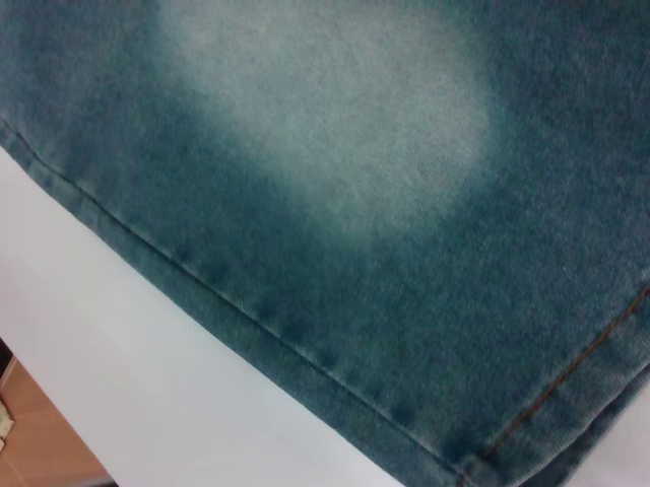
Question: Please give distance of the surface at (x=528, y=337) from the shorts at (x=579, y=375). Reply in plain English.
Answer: The surface at (x=528, y=337) and the shorts at (x=579, y=375) sit about 18mm from each other.

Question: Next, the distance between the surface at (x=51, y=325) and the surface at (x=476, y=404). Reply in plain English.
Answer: The actual distance between the surface at (x=51, y=325) and the surface at (x=476, y=404) is close to 212mm.

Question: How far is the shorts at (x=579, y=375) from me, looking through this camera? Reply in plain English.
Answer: In camera coordinates, the shorts at (x=579, y=375) has a depth of 187mm.

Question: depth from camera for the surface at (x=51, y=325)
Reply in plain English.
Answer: Relative to the camera, the surface at (x=51, y=325) sits at a depth of 304mm.

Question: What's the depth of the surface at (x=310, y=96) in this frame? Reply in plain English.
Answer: The surface at (x=310, y=96) is at a depth of 244mm.

